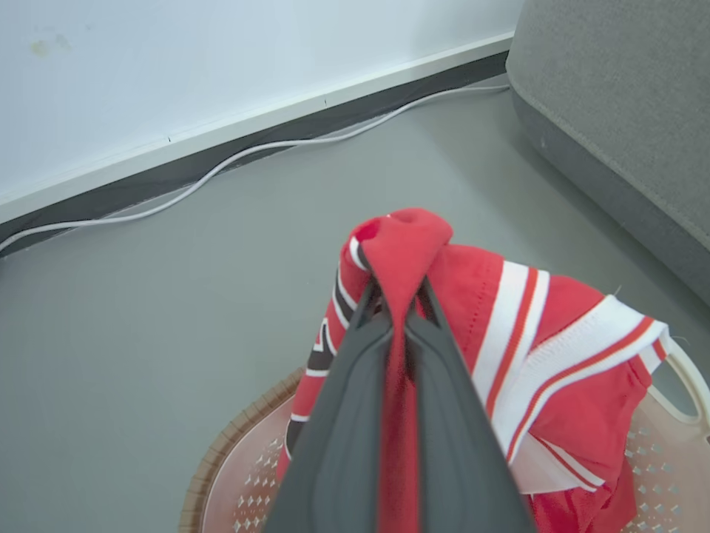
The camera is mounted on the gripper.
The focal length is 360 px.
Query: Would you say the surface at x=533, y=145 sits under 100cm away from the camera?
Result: yes
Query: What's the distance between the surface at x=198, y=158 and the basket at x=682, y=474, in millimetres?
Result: 526mm
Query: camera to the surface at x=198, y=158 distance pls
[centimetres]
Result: 44cm
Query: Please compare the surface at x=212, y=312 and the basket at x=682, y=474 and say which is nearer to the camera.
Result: the basket at x=682, y=474
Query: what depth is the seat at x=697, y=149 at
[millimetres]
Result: 253mm
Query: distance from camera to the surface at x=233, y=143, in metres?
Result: 0.45m
